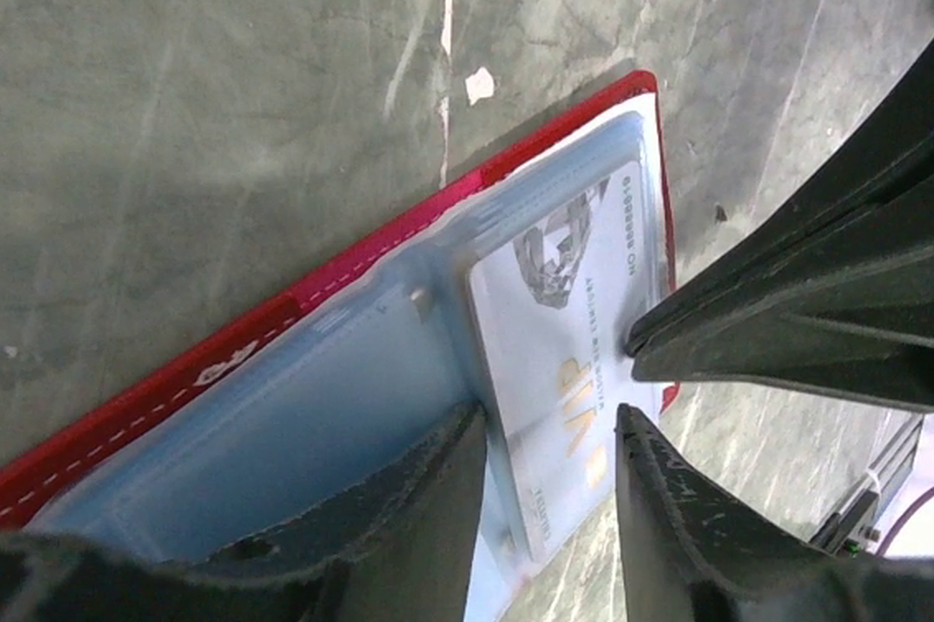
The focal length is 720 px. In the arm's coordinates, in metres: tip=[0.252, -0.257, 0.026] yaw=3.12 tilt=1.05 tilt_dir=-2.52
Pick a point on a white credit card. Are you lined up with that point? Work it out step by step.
White credit card: pixel (565, 286)
Going straight down, the gripper lands at: (523, 408)
Gap right in the image ≈ 0.012 m
Gap up in the image ≈ 0.024 m
Image right, in the arm's axes = (cos(yaw), sin(yaw)) = (cos(3.12), sin(3.12)) = (-1.000, 0.022)
Image up, in the arm's axes = (-sin(yaw), cos(yaw)) = (-0.022, -1.000)
Move = gap right × image right + gap up × image up = 0.012 × (-1.000, 0.022) + 0.024 × (-0.022, -1.000) = (-0.013, -0.024) m
Goal = tip + move = (0.252, -0.257) + (-0.013, -0.024) = (0.239, -0.281) m
Length of the move = √((-0.013)² + (-0.024)²) = 0.027 m
Lined up (within 0.02 m)? 0.027 ≥ 0.02, so no
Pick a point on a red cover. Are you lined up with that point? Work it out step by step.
Red cover: pixel (7, 497)
Going straight down, the gripper lands at: (523, 408)
Gap right in the image ≈ -0.085 m
Gap up in the image ≈ 0.018 m (as if seen from straight overhead; perspective puts the point's pixel below the landing spot)
Image right, in the arm's axes = (cos(yaw), sin(yaw)) = (cos(3.12), sin(3.12)) = (-1.000, 0.022)
Image up, in the arm's axes = (-sin(yaw), cos(yaw)) = (-0.022, -1.000)
Move = gap right × image right + gap up × image up = -0.085 × (-1.000, 0.022) + 0.018 × (-0.022, -1.000) = (0.085, -0.020) m
Goal = tip + move = (0.252, -0.257) + (0.085, -0.020) = (0.337, -0.277) m
Length of the move = √(0.085² + (-0.020)²) = 0.087 m
Lined up (within 0.02 m)? 0.087 ≥ 0.02, so no
